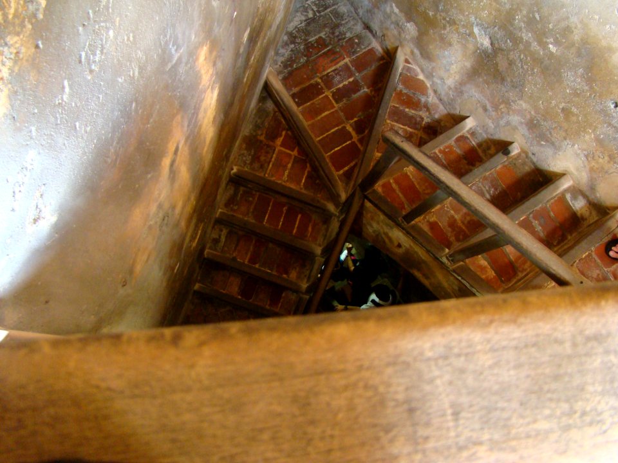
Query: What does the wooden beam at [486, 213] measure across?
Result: Somewhere near 0.07 metres.
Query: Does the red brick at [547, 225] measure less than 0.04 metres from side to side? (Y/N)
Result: N
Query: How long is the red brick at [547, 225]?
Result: Maybe 0.22 metres.
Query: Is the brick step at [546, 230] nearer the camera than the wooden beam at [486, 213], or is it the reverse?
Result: Pretty sure it's the wooden beam.
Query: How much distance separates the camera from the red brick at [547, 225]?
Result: Maybe 3.48 metres.
